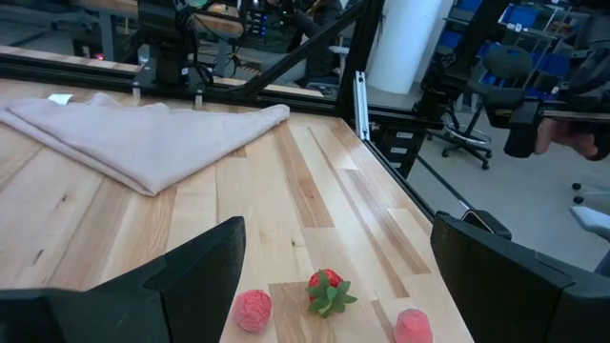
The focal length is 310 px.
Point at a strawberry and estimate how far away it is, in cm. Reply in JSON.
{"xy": [327, 288], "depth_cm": 24.6}
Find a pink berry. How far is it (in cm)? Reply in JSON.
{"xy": [254, 310], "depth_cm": 22.4}
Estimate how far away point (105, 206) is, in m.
0.308
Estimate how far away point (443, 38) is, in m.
4.982
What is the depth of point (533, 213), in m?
2.502
